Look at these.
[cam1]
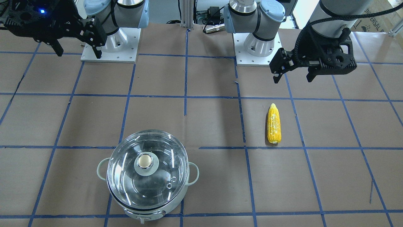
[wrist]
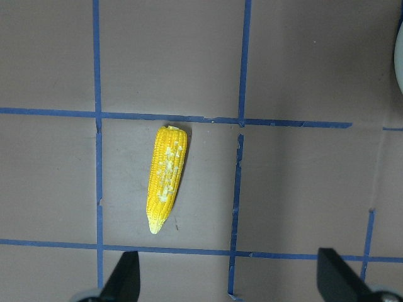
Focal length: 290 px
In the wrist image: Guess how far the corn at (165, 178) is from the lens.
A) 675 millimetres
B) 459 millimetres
B
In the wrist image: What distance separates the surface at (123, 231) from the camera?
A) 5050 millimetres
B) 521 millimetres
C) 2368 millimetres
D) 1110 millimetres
B
